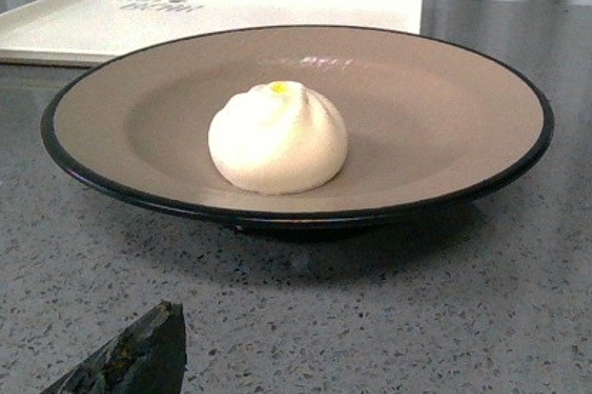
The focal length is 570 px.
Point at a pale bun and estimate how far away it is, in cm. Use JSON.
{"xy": [278, 137], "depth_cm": 21.8}
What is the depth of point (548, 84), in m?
0.424
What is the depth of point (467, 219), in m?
0.261
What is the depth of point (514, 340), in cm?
19.6
